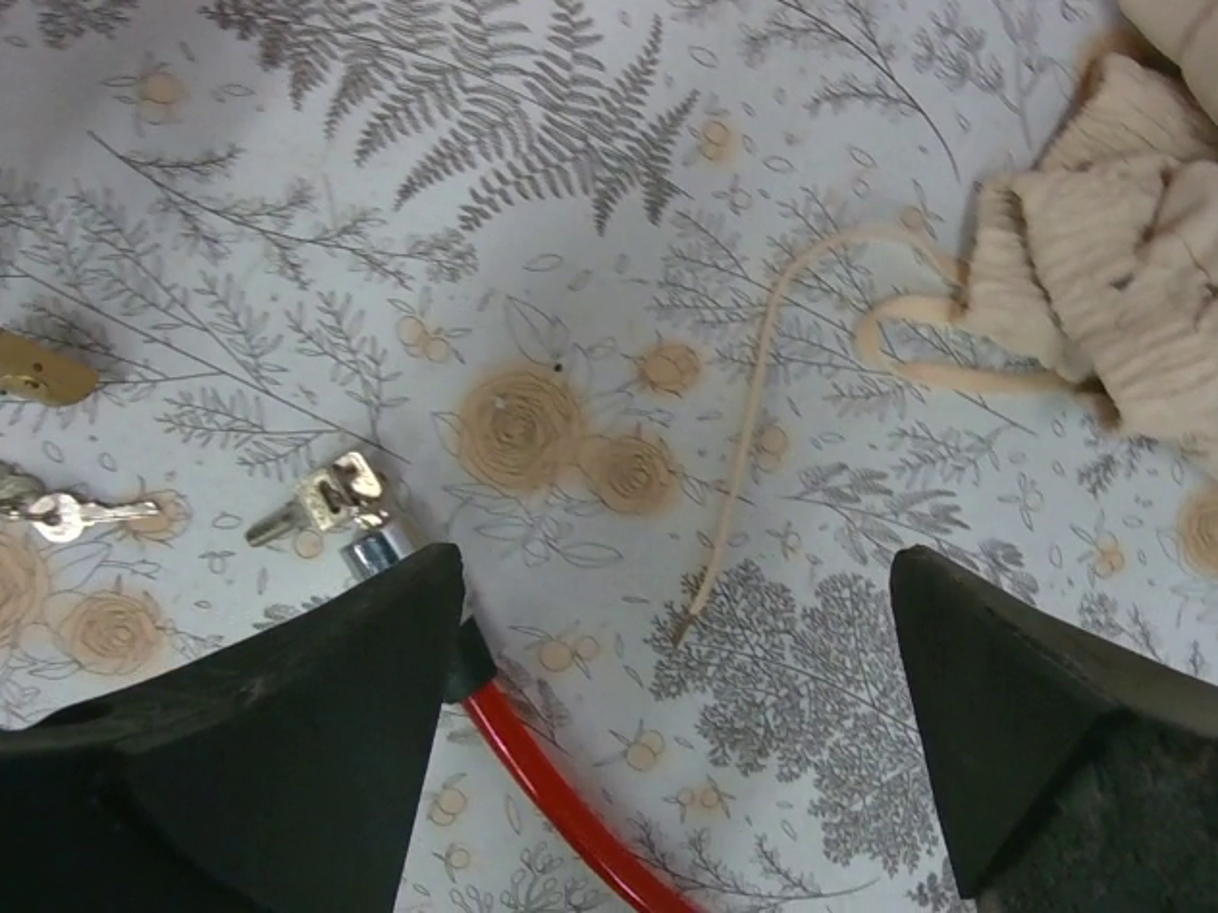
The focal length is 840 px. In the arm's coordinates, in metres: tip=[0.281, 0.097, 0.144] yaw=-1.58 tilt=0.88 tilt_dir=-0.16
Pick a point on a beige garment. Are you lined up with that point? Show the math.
Beige garment: at (1205, 357)
Spot straight below the gripper: (608, 508)
Gap right in the picture ~ 0.180 m
Gap up in the picture ~ 0.049 m
Picture right, in the arm's axes = (cos(yaw), sin(yaw)) = (cos(-1.58), sin(-1.58)) = (-0.009, -1.000)
Picture up, in the arm's axes = (-sin(yaw), cos(yaw)) = (1.000, -0.009)
Move = gap right * picture right + gap up * picture up = 0.180 * (-0.009, -1.000) + 0.049 * (1.000, -0.009) = (0.047, -0.180) m
New position = tip + move = (0.281, 0.097) + (0.047, -0.180) = (0.328, -0.083) m
Distance to move = sqrt(0.047**2 + (-0.180)**2) = 0.186 m
Lined up (within 0.02 m)? 0.186 >= 0.02, so no
